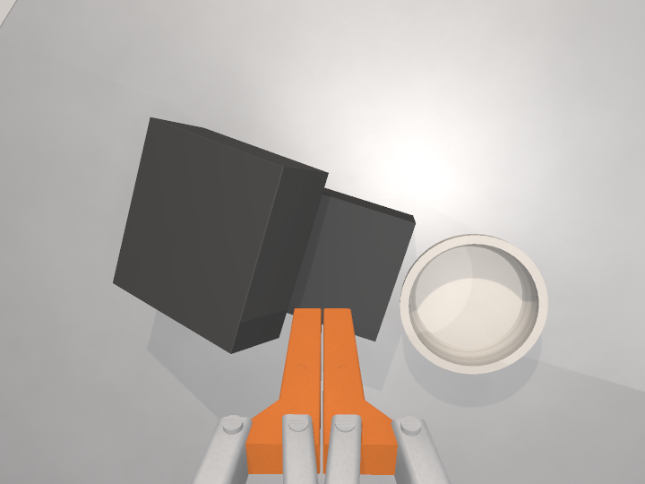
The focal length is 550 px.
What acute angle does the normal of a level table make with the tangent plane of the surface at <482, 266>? 90°.
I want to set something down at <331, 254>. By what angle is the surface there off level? 0°.
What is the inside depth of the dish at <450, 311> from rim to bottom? 1.6 cm.
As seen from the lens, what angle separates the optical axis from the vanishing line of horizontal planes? 78°.
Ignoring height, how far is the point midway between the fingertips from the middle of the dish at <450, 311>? 7.4 cm.
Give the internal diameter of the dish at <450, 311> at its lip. 6.8 cm.
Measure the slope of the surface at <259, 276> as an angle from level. 65°.
